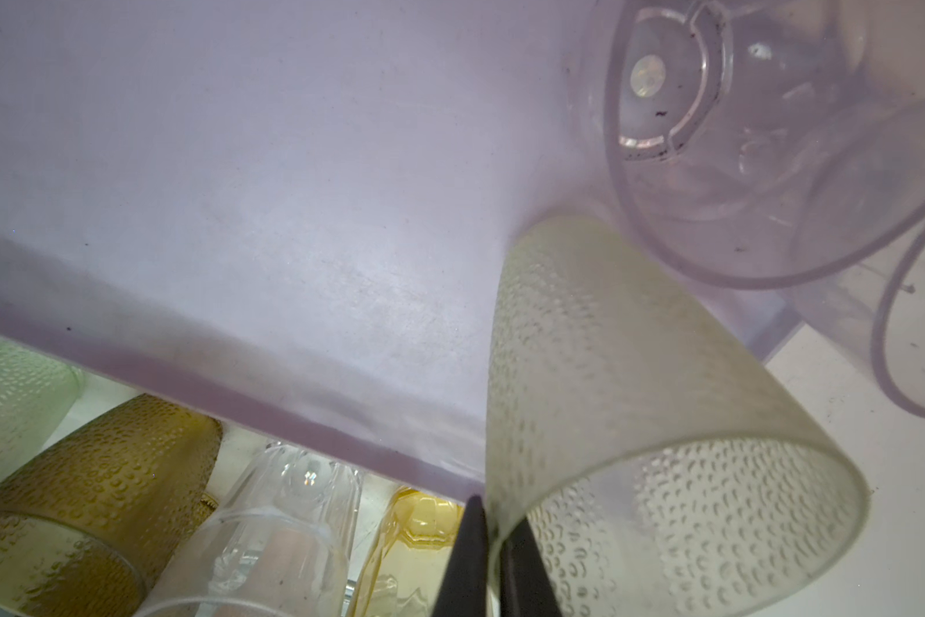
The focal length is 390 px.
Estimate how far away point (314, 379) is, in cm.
21.0
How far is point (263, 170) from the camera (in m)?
0.161
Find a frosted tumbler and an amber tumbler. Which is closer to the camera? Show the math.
Frosted tumbler: pixel (256, 578), depth ≈ 16.0 cm
Amber tumbler: pixel (66, 542), depth ≈ 18.7 cm
Compare the depths: 16.0 < 18.7
Answer: frosted tumbler
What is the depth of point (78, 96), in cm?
14.8
